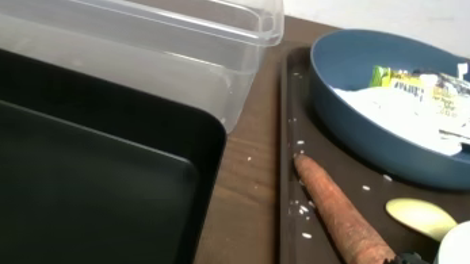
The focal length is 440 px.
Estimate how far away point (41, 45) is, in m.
0.321
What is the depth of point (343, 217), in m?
0.281
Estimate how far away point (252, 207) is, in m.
0.302
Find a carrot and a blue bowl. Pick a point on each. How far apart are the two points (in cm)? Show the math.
Carrot: pixel (363, 248), depth: about 26.0 cm
Blue bowl: pixel (348, 52), depth: about 44.1 cm
Gap in the image plane: about 15.8 cm
Depth gap = 44.1 - 26.0 = 18.1 cm
Straight-line distance = sqrt(gap in the image plane^2 + depth gap^2) = sqrt(15.8^2 + 18.1^2) = 24.0 cm
